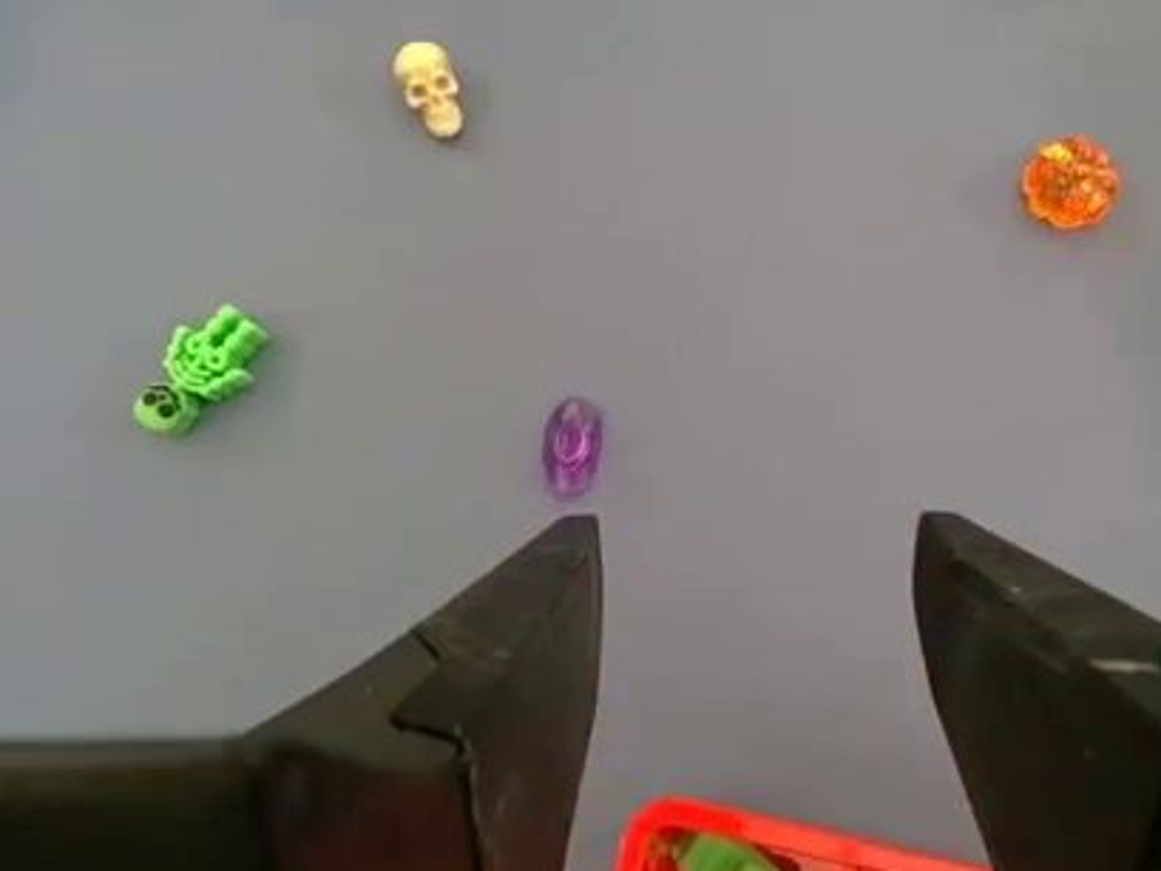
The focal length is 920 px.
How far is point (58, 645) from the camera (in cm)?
21.8
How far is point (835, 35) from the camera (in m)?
0.259
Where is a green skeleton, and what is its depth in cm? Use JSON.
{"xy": [211, 350], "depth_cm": 22.3}
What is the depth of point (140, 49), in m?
0.250
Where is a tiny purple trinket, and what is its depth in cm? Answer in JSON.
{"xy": [571, 435], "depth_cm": 22.7}
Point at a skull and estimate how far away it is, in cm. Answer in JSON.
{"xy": [421, 63], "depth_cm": 23.8}
